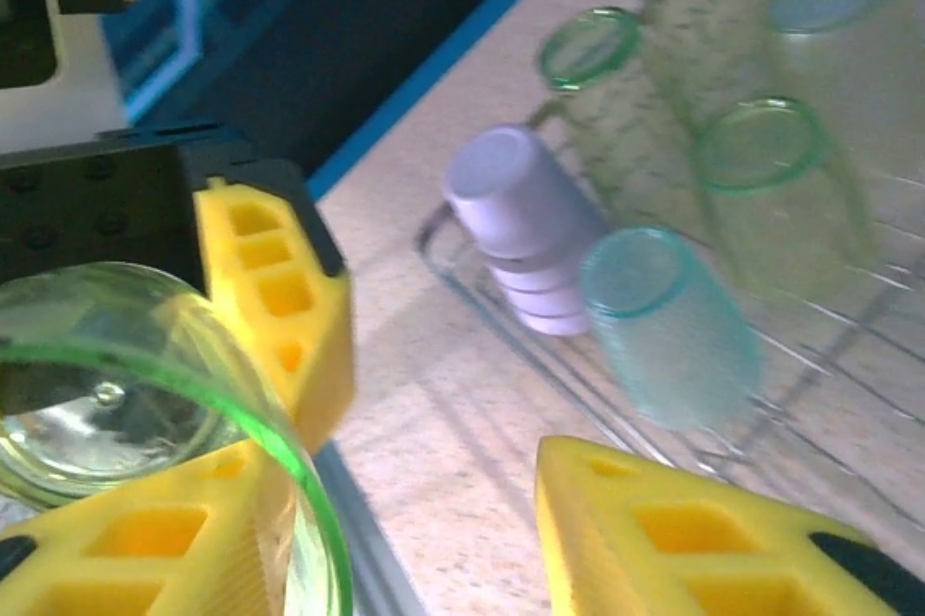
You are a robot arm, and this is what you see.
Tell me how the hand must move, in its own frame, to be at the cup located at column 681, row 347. right 0.127 metres / down 0.108 metres / forward 0.177 metres
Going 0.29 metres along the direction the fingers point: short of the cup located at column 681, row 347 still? nope
